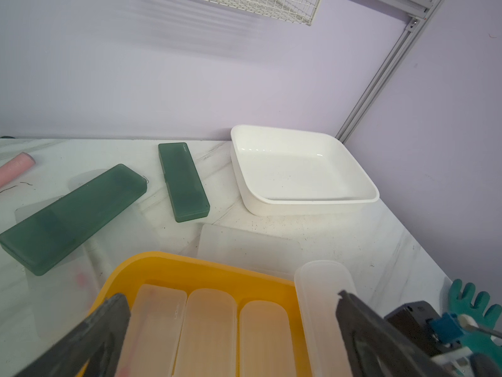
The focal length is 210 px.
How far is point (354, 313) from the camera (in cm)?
8.5
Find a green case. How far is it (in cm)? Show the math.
Position in the image: (190, 203)
Endpoints: (166, 184), (198, 176)
Size in the image = √((198 - 166)² + (184 - 176)²) = 33 px
True size ≈ 7.0 cm
Depth = focal length · true size / size in the image = 210 · 7.0 / 33 = 44.5 cm
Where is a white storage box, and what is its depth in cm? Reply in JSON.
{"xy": [299, 173], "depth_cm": 59.9}
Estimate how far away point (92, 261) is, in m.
0.33
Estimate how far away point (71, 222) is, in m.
0.31
